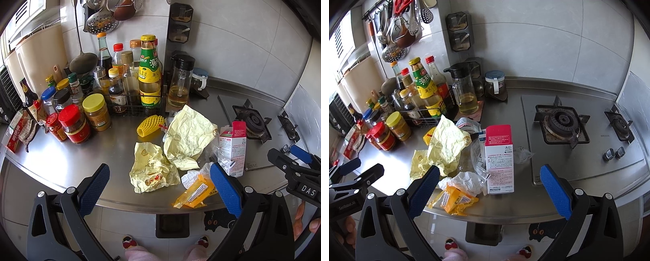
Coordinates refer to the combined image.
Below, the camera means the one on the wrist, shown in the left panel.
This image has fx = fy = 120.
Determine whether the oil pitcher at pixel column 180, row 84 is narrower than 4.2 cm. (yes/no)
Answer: no
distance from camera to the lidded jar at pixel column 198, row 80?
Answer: I'd say 49.8 cm.
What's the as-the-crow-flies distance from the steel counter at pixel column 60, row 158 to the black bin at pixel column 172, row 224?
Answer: I get 70.8 cm.
